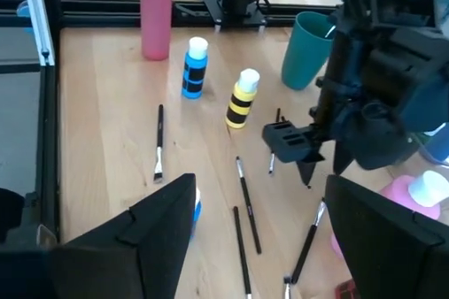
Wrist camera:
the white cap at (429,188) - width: 33mm.
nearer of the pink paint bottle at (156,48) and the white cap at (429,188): The white cap.
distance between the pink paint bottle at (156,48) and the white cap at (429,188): 447mm.
